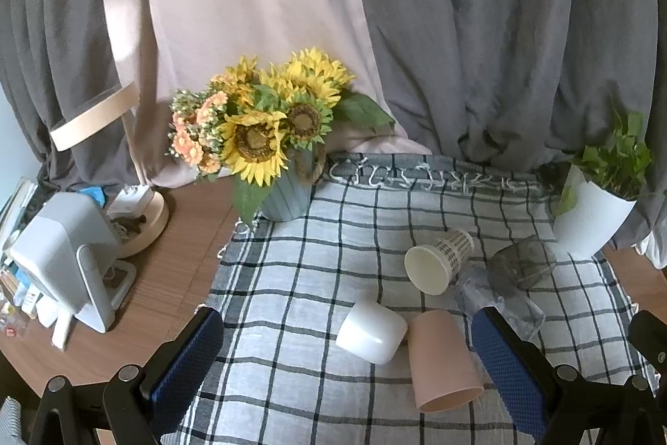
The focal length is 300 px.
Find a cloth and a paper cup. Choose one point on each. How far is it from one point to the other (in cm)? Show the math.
Cloth: at (294, 432), depth ~ 27.6 cm
Paper cup: at (431, 266), depth ~ 38.3 cm
Difference in the image plane ~ 24.5 cm
Depth difference = 38.3 - 27.6 = 10.7 cm
Total distance = sqrt(difference in the image plane**2 + depth difference**2) = sqrt(24.5**2 + 10.7**2) = 26.7 cm
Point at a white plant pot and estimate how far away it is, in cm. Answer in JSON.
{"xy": [581, 230], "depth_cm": 40.0}
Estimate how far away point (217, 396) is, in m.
0.301
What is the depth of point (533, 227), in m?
0.493
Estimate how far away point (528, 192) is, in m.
0.549
